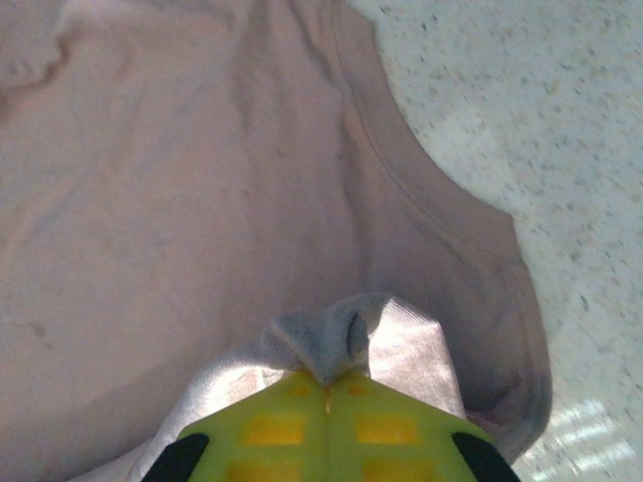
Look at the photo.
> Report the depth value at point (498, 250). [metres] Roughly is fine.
0.21 m
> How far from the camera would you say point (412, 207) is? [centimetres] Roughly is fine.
22 cm
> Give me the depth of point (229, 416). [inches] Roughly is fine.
3 in
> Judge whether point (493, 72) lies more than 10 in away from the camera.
Nope
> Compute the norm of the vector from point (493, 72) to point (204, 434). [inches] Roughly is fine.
9 in
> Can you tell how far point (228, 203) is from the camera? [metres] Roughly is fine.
0.25 m
